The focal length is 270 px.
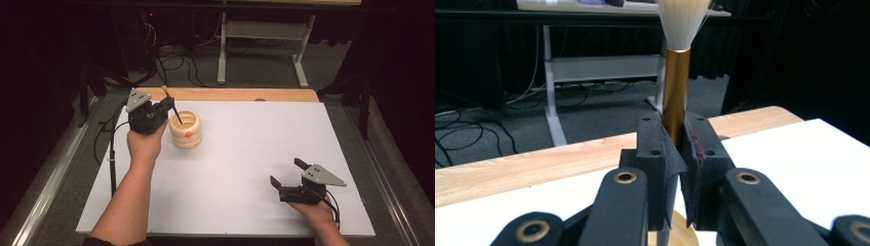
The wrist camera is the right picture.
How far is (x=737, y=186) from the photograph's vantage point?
69mm

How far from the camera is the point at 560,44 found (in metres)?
1.53

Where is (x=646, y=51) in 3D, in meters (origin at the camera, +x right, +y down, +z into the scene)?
(-0.043, -0.470, 1.788)

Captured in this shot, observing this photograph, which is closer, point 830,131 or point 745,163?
point 745,163

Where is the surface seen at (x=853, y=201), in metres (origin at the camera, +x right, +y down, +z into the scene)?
(0.289, 0.113, 0.401)

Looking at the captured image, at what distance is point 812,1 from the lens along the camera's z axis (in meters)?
1.24

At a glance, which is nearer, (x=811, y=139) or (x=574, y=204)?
(x=574, y=204)

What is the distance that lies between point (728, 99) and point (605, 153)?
1.29 m

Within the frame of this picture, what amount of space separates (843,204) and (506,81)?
1708 millimetres

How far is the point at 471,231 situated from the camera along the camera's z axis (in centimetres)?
28.7

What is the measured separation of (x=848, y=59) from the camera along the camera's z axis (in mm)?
1074

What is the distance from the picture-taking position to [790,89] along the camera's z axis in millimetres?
1372

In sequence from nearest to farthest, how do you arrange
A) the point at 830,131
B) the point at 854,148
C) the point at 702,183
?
1. the point at 702,183
2. the point at 854,148
3. the point at 830,131

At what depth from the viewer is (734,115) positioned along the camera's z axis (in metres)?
0.62

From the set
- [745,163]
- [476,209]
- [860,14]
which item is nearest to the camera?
[476,209]

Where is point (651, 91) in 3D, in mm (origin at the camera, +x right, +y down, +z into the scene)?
(-12, -263, 2287)

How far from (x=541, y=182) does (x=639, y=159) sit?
0.34 metres

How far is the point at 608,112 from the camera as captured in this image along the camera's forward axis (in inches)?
75.11

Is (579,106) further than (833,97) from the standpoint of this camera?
Yes

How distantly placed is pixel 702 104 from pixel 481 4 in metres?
1.62

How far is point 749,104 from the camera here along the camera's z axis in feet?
5.11

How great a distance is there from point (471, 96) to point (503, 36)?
1.263 feet

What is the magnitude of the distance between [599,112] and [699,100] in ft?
2.84
